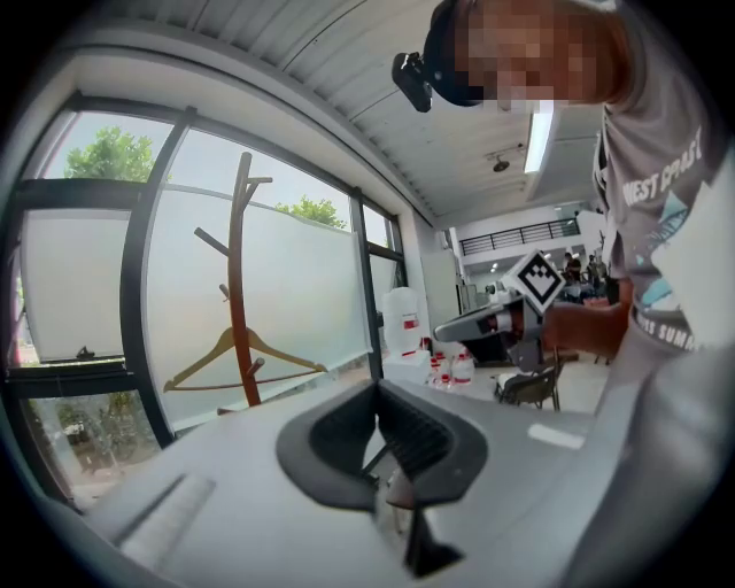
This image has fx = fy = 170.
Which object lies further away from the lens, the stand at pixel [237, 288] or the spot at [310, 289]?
The spot at [310, 289]
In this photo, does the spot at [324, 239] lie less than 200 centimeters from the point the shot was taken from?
Yes
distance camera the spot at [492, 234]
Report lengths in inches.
Approx. 254.4 inches
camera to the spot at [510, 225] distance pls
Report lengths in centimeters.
Approx. 591.1 centimeters
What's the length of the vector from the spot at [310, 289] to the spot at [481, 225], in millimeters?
Approx. 8178 millimeters
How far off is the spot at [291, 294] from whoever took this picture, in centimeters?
Approx. 114.2 centimeters
